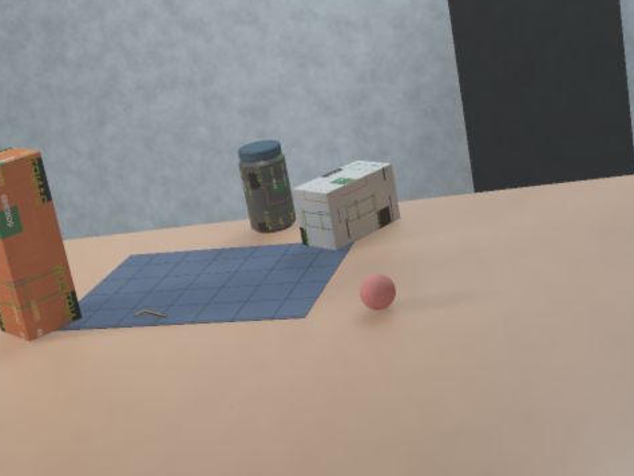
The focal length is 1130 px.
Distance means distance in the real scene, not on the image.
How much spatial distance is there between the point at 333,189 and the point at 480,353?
1.306 ft

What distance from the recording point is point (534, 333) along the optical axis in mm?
1118

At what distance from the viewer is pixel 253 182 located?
153.6 cm

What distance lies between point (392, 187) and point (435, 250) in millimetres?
148

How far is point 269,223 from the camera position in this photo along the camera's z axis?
155.2cm

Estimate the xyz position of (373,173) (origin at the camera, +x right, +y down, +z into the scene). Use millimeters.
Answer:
(74, -85, 1472)

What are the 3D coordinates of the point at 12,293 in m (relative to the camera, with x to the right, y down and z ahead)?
(-0.351, 0.064, 1.319)

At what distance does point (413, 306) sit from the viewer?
1.234 meters

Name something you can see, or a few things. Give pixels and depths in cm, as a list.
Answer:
- jar (266, 186): 153.5 cm
- box (347, 205): 144.5 cm
- ball (377, 292): 122.0 cm

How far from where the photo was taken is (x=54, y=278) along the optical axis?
134.2 centimetres

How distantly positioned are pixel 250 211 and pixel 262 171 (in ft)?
0.215

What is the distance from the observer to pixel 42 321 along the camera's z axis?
1339 millimetres

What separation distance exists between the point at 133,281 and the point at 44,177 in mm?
213

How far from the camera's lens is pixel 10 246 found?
51.12 inches

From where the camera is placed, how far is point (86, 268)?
5.115 feet
